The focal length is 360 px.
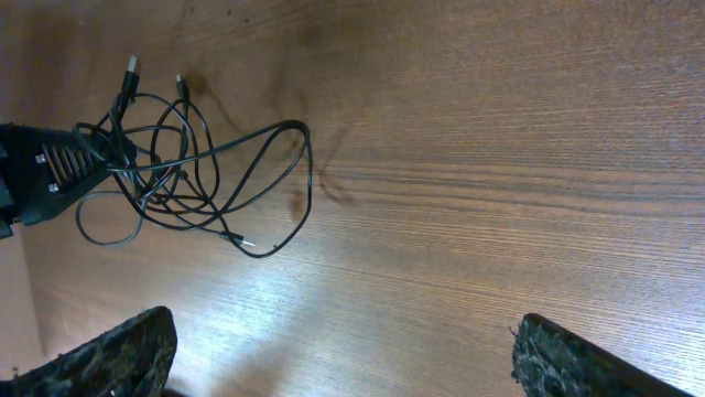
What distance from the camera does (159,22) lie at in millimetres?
444

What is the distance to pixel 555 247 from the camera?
255mm

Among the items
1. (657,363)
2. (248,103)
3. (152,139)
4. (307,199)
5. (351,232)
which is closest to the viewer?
(657,363)

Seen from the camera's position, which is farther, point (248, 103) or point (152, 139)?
point (152, 139)

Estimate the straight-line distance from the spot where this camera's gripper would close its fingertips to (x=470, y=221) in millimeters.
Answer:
212

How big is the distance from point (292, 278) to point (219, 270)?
0.118 metres

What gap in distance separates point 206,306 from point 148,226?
0.152m

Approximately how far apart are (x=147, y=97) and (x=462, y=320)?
1.547ft

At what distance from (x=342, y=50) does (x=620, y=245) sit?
26.2cm

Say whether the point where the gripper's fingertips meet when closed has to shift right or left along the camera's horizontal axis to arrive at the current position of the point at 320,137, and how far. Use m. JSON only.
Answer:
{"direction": "left", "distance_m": 0.028}

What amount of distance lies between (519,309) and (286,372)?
0.897 ft

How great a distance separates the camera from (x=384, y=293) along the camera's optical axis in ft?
1.090

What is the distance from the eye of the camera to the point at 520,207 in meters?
0.263

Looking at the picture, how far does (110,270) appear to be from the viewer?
594mm

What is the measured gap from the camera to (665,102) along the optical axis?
8.43 inches

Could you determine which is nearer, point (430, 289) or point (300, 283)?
point (430, 289)

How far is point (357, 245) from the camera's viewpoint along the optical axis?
340mm

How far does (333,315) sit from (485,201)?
0.632 ft

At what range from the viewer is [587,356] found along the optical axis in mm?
69

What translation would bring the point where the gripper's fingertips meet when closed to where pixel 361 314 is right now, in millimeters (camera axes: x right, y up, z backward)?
(12, -79, -254)

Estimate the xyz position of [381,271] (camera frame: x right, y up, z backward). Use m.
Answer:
(0.030, -0.068, -0.330)

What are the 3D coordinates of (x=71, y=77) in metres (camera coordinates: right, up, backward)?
(-0.451, 0.194, -0.573)

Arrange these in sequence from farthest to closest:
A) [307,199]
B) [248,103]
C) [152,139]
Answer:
[152,139] > [248,103] > [307,199]

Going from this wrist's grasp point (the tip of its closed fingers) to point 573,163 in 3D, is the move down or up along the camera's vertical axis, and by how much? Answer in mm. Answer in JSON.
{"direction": "up", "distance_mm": 58}

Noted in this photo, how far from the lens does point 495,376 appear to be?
290 millimetres

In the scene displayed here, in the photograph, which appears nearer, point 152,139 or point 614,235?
point 614,235

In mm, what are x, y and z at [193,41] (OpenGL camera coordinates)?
(-183, 183, -416)
